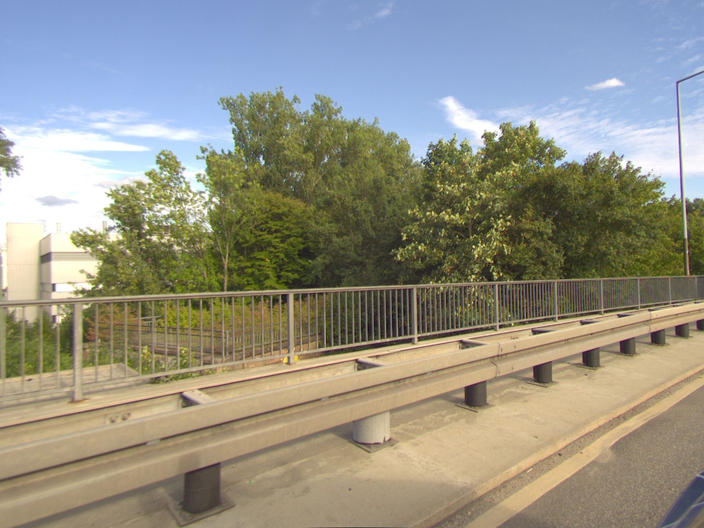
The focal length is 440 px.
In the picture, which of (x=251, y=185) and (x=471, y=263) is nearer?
(x=471, y=263)

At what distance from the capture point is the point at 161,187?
3402cm

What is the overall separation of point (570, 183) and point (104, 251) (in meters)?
28.8

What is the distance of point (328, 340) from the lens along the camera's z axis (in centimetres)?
2544

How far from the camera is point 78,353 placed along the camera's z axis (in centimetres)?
2364

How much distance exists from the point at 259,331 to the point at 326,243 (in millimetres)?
15876

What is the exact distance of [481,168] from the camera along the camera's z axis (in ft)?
63.8

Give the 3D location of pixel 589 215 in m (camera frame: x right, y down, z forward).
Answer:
(12.03, -2.36, 21.94)

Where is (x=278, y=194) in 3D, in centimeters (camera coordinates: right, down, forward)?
(-635, -575, 3768)

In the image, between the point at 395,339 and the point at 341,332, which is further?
the point at 341,332

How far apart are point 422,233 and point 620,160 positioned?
408 inches

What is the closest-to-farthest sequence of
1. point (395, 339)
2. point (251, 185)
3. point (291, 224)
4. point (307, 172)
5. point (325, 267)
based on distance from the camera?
point (395, 339), point (251, 185), point (291, 224), point (325, 267), point (307, 172)

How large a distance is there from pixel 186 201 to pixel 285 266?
9.27 m

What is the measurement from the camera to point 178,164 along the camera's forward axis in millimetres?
32091

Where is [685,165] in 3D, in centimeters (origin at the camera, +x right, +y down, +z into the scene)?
(1296, -369, 1674)

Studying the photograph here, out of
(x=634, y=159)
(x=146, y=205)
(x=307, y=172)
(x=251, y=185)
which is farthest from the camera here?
(x=307, y=172)

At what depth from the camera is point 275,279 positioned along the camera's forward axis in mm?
35695

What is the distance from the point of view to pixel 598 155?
2158 centimetres

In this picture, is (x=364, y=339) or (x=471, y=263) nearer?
(x=471, y=263)

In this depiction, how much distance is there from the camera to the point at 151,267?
32685 millimetres

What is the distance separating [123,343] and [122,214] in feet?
43.5

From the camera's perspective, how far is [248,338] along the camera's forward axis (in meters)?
20.1

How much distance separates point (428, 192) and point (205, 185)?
17321mm
